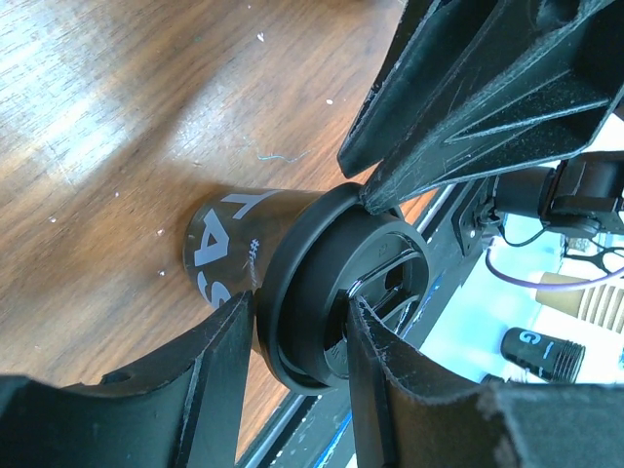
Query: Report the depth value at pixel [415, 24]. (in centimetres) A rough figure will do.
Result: 11
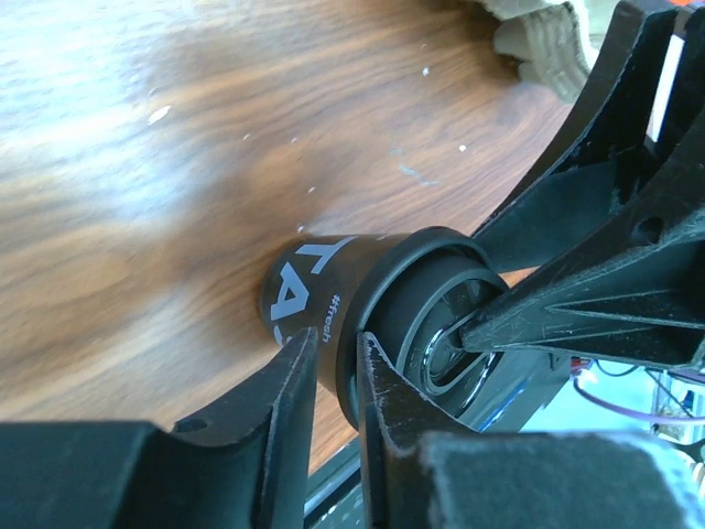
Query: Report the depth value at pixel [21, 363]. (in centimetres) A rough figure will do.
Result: 16
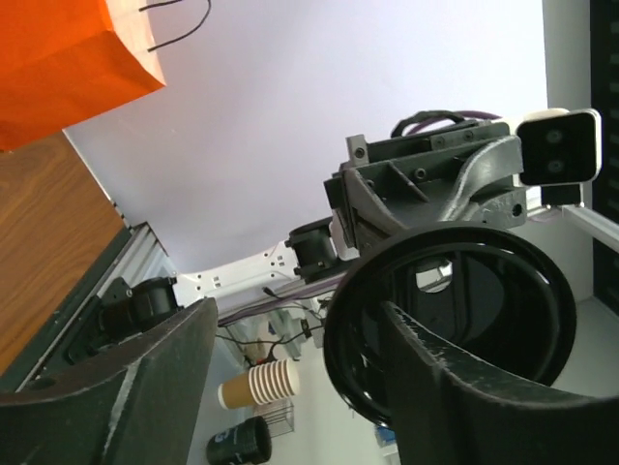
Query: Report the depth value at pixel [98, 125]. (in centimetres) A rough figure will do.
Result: 75
